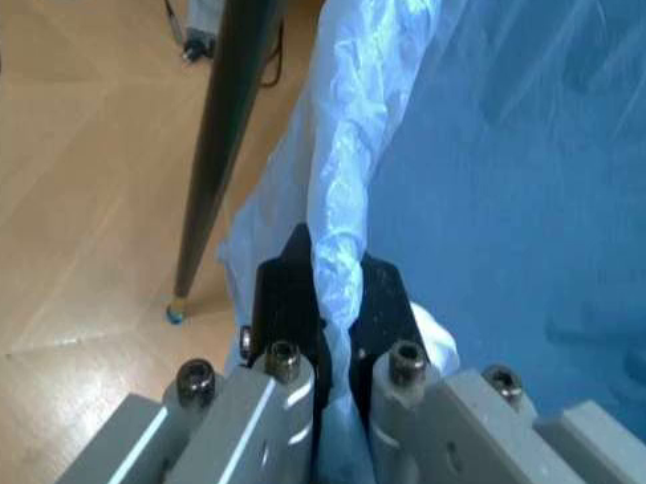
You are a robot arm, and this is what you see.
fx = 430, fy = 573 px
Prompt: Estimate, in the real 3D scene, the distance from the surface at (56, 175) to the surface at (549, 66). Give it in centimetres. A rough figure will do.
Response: 85 cm

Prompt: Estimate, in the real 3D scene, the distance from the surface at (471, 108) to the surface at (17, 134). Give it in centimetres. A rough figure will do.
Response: 88 cm

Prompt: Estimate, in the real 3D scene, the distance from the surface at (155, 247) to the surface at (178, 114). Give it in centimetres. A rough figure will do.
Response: 23 cm

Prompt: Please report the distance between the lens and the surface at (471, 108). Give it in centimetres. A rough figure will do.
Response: 20 cm

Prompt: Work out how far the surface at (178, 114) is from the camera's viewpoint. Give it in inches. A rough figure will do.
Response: 36 in

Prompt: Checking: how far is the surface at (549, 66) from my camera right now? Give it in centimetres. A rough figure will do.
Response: 19 cm

